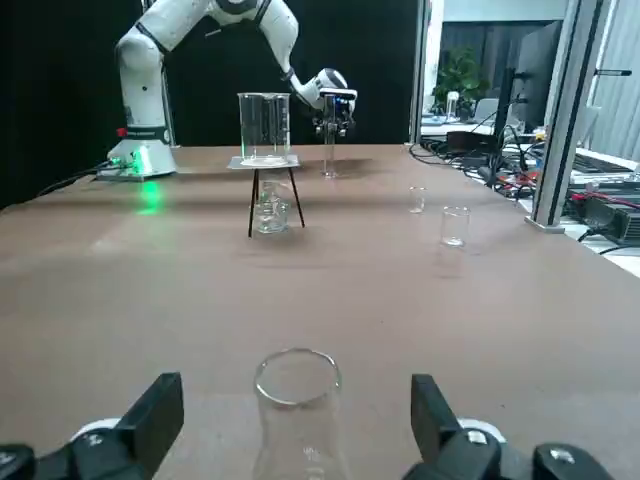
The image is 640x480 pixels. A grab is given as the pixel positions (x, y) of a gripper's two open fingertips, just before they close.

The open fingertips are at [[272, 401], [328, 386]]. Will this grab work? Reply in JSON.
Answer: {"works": false, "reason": "too_narrow"}

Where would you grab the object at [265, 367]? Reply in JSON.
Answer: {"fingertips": [[245, 402], [350, 398]]}

